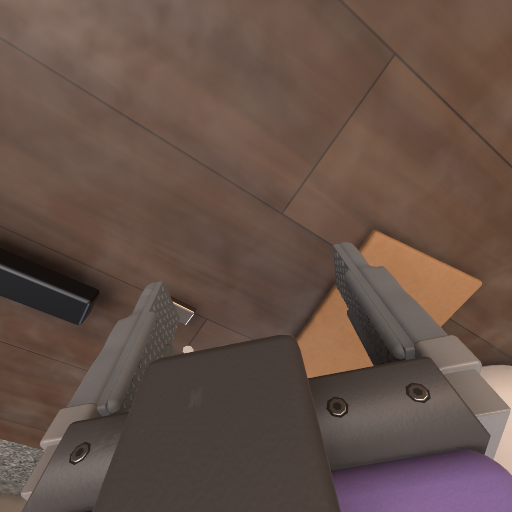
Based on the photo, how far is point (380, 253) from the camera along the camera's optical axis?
0.223 metres

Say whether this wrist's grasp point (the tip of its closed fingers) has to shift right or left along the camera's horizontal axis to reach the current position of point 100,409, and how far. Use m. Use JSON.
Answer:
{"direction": "left", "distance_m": 0.047}

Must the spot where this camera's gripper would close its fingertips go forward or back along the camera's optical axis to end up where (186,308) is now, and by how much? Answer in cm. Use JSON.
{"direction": "forward", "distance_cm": 8.2}

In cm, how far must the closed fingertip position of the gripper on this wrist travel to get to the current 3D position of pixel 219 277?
8.3

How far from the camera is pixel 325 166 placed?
197 millimetres

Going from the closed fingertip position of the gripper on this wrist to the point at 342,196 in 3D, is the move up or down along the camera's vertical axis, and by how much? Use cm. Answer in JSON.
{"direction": "up", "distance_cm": 6.0}

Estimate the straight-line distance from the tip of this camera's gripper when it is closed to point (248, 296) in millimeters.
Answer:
91

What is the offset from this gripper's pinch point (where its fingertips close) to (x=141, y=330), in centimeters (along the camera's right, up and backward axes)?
(-4.7, -1.6, 3.9)

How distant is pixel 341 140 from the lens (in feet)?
0.620

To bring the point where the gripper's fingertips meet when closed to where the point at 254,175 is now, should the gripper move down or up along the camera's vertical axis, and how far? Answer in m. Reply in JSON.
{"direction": "up", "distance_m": 0.073}

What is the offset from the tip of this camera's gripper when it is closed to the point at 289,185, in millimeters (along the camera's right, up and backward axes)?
(27, 67, -44)

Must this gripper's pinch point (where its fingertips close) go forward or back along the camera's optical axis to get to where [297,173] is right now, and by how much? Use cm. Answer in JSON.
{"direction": "forward", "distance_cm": 4.0}

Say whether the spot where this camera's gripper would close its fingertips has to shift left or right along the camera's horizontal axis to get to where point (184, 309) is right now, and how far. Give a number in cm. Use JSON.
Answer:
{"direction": "left", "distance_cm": 6.0}

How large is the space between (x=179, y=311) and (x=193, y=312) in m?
0.012

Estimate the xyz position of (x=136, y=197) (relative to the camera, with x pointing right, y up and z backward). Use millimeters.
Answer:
(-87, 43, -200)

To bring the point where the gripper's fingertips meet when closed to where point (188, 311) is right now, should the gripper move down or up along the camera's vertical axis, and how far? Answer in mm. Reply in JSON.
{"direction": "down", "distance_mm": 33}

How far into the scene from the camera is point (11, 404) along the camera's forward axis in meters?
0.296

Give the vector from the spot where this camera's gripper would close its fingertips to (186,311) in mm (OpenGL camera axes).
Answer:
(-58, -33, -82)

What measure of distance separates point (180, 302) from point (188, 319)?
1.7 cm
